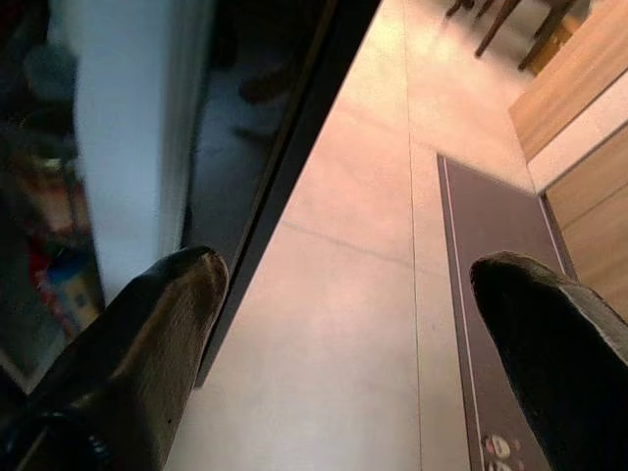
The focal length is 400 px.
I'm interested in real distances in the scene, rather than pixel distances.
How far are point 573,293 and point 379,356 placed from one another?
0.86 metres

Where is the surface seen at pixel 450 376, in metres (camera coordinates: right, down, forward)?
(0.325, 0.344, 0.929)

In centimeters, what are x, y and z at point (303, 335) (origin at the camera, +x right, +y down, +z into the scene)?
(-2.0, 22.2, 84.1)

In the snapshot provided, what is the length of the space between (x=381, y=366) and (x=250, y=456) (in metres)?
0.33

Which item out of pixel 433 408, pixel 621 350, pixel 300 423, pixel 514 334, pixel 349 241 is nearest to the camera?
pixel 621 350

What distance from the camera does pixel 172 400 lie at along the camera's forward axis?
0.07 metres

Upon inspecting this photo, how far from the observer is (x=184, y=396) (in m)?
0.08

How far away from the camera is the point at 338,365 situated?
32.90 inches

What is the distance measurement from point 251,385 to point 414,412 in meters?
0.36

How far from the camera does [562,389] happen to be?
69 mm

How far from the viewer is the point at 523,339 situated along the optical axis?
0.08 meters

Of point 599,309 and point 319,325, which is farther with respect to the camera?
point 319,325

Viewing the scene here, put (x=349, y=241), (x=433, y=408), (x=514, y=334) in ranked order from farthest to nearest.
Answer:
(x=349, y=241), (x=433, y=408), (x=514, y=334)

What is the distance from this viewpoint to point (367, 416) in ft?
2.63

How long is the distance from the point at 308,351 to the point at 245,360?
0.14 m

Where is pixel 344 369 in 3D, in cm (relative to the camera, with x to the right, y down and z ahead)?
(6.7, 29.4, 83.6)

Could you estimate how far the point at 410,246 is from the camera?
110.9 centimetres

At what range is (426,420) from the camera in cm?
84.7

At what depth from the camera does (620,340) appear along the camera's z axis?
0.06 m

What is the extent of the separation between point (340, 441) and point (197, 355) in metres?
0.77

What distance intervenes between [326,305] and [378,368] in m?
0.18

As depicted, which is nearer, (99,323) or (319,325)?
(99,323)

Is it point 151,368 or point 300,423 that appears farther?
point 300,423
